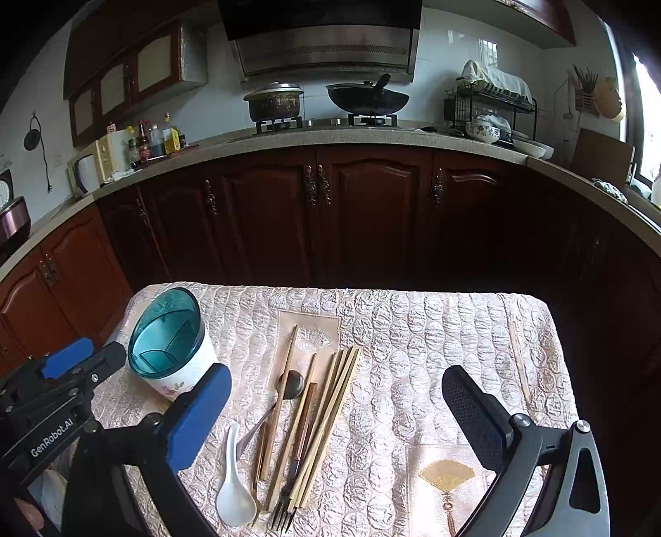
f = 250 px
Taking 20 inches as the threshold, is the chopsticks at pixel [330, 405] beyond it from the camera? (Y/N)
N
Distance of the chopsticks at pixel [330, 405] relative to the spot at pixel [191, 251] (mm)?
1005 millimetres
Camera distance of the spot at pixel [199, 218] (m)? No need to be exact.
0.90 metres
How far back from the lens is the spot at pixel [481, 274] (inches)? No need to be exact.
39 inches
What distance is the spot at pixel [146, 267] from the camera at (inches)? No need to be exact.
42 inches
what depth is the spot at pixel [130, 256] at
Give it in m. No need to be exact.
1.03 metres
